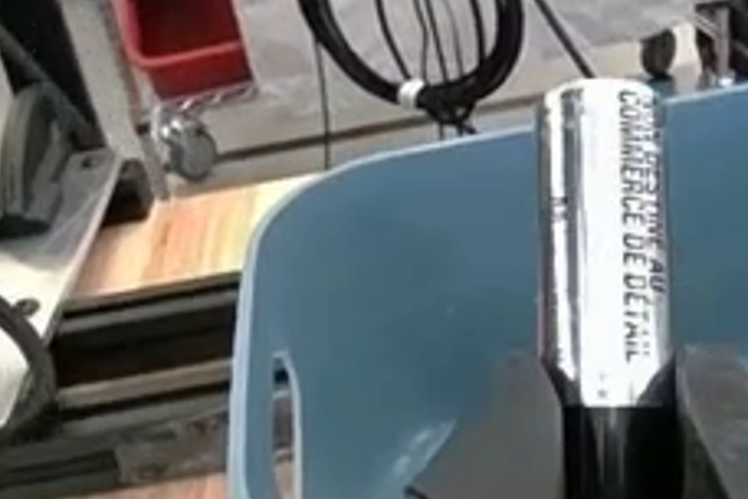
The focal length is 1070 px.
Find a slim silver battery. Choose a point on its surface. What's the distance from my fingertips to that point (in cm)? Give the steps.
Where the fingertips would meet: pixel (575, 411), depth ≈ 10.9 cm
Slim silver battery: pixel (602, 113), depth ≈ 11.4 cm
Forward = object depth − fingertip depth = 11.4 − 10.9 = 0.5 cm
Right of the fingertips ≈ 0.3 cm
Down from the fingertips ≈ -3.1 cm
Straight-line distance = √(forward² + right² + down²) = √(0.5² + 0.3² + (-3.1)²) = 3.2 cm
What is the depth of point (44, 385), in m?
0.292
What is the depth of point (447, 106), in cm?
115.3
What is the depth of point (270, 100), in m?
1.865
